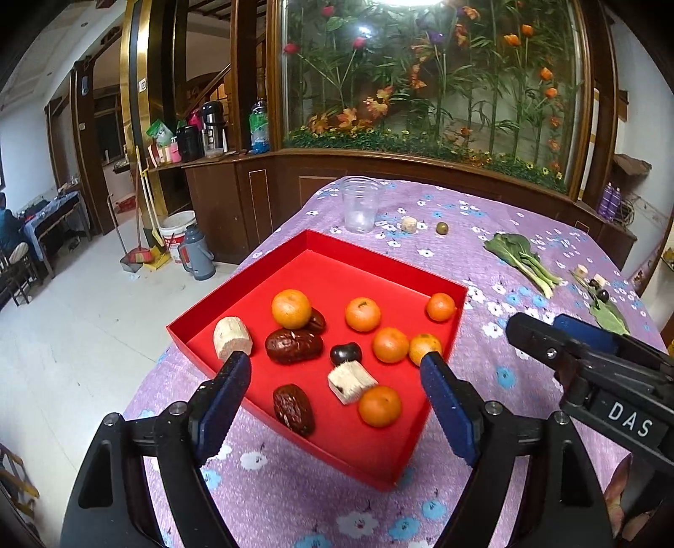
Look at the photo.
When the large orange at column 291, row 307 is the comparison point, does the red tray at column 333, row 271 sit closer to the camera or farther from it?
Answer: farther
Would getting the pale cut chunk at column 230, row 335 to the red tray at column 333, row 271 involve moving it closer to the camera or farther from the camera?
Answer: farther
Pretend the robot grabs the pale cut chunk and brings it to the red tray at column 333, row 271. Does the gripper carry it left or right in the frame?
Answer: right
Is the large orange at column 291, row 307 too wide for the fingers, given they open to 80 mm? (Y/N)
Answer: N
